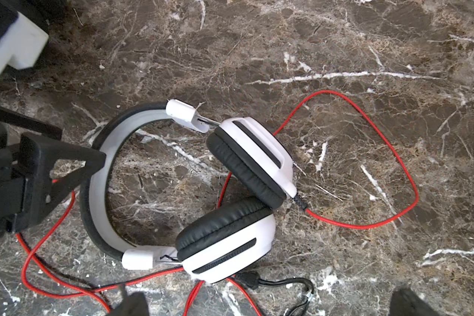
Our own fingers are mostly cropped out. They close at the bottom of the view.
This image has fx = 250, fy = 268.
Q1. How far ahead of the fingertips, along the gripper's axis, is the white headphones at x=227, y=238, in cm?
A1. 10.0 cm

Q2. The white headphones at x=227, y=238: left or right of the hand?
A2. left

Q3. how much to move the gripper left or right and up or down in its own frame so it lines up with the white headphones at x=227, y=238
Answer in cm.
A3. left 3.4 cm / down 6.3 cm

